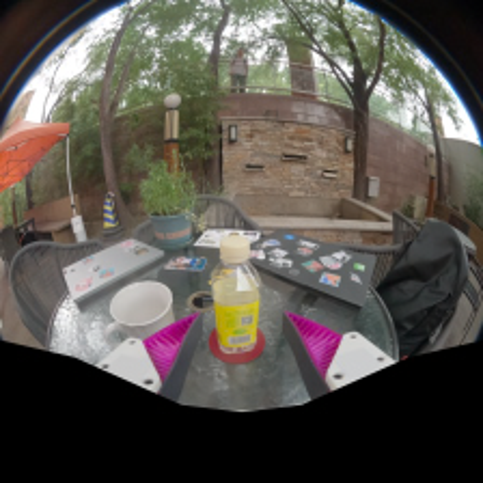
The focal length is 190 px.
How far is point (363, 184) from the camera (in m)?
3.061
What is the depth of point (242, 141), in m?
2.888
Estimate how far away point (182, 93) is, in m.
2.018
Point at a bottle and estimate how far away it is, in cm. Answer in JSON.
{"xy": [236, 302], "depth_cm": 20.5}
